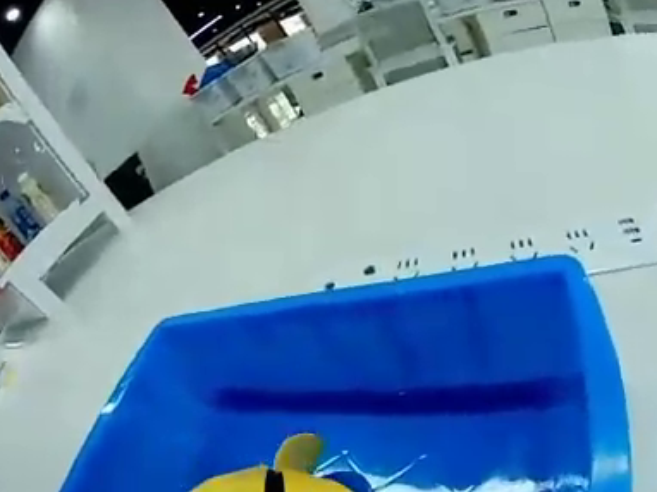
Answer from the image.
The direct distance between the blue box at pixel x=434, y=379 and the chip at pixel x=300, y=451 works out to 3 in.
In camera coordinates, the chip at pixel x=300, y=451 has a depth of 5 in.
Of the blue box at pixel x=434, y=379 and the white power strip at pixel x=501, y=248, the camera is closer to the blue box.
Judging by eye, the surface at x=214, y=387 is 8 in from the camera.
